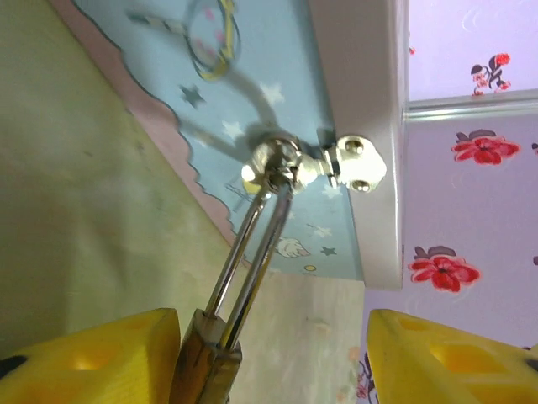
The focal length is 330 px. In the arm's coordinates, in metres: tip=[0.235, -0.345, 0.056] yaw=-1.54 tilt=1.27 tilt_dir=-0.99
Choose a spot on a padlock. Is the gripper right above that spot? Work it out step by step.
Padlock: at (206, 369)
Spot straight below the gripper: (156, 290)
Error right in the picture ≈ -0.021 m, after correcting for the viewing angle (in raw pixels, the point is right of the landing spot)
Error up in the picture ≈ -0.010 m
Picture right, in the arm's axes = (cos(yaw), sin(yaw)) = (cos(-1.54), sin(-1.54)) = (0.031, -1.000)
Picture up, in the arm's axes = (-sin(yaw), cos(yaw)) = (1.000, 0.031)
Move = error right · picture right + error up · picture up = -0.021 · (0.031, -1.000) + (-0.010) · (1.000, 0.031) = (-0.011, 0.021) m
Goal = tip + move = (0.235, -0.345) + (-0.011, 0.021) = (0.224, -0.324) m
Length of the move = √((-0.011)² + 0.021²) = 0.024 m
Lined up (within 0.02 m)? 0.024 ≥ 0.02, so no
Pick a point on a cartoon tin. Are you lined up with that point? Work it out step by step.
Cartoon tin: at (286, 50)
Spot straight below the gripper: (156, 290)
Error right in the picture ≈ -0.024 m, after correcting for the viewing angle (in raw pixels, the point is right of the landing spot)
Error up in the picture ≈ 0.062 m
Picture right, in the arm's axes = (cos(yaw), sin(yaw)) = (cos(-1.54), sin(-1.54)) = (0.031, -1.000)
Picture up, in the arm's axes = (-sin(yaw), cos(yaw)) = (1.000, 0.031)
Move = error right · picture right + error up · picture up = -0.024 · (0.031, -1.000) + 0.062 · (1.000, 0.031) = (0.061, 0.026) m
Goal = tip + move = (0.235, -0.345) + (0.061, 0.026) = (0.296, -0.319) m
Length of the move = √(0.061² + 0.026²) = 0.066 m
Lined up (within 0.02 m)? 0.066 ≥ 0.02, so no
